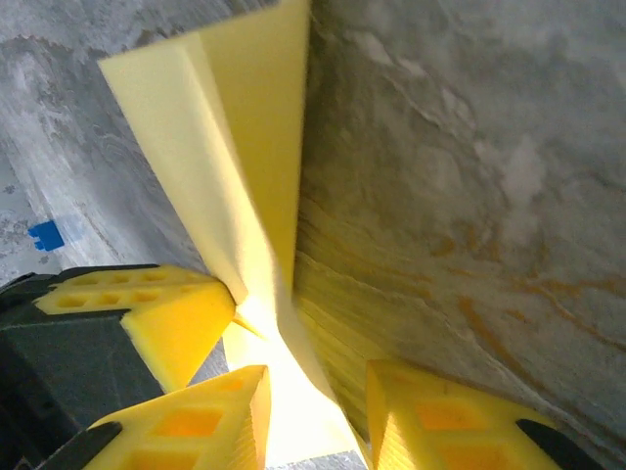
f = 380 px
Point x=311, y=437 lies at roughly 15 cm from the camera.
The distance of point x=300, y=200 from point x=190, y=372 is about 8 cm.
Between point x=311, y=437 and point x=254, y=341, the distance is 4 cm.
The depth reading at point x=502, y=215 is 6 cm.
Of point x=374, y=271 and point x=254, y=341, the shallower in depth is point x=374, y=271.
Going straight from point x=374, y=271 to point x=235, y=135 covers 4 cm.
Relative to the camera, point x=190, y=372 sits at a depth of 13 cm.
